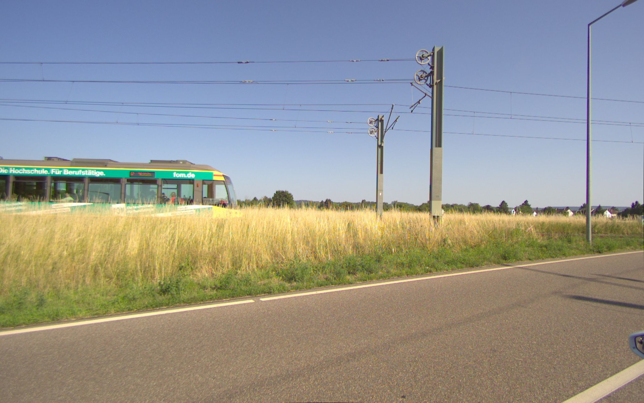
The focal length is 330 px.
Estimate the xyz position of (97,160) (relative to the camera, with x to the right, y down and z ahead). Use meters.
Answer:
(-11.62, -2.16, 16.91)

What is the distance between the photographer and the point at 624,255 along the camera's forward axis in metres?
10.1

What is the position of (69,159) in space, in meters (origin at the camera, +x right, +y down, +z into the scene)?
(-12.96, -2.19, 16.78)

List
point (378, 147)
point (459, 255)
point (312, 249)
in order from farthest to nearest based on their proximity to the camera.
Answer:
point (378, 147) → point (459, 255) → point (312, 249)

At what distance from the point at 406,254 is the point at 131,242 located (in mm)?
6210

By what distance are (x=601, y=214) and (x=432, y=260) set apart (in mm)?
23460

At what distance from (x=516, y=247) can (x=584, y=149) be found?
6244 mm

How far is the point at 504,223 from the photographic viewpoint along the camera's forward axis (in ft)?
40.1

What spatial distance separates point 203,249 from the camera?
6916 millimetres

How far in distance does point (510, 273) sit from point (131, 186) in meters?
19.4

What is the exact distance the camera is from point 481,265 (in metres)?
8.04

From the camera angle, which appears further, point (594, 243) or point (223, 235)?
point (594, 243)

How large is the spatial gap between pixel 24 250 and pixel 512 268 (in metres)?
10.3

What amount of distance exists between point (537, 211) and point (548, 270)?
61.0 ft

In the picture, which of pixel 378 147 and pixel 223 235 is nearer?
pixel 223 235

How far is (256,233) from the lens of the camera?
8452mm

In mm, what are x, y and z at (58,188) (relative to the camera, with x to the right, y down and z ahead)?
(-15245, -829, 18951)

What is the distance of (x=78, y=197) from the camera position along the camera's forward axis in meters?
16.4

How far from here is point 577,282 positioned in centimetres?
655

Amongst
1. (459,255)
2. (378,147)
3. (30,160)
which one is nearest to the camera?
(459,255)

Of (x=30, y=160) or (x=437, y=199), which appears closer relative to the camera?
(x=437, y=199)

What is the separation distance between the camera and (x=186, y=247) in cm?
675

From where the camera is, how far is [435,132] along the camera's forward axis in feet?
41.7
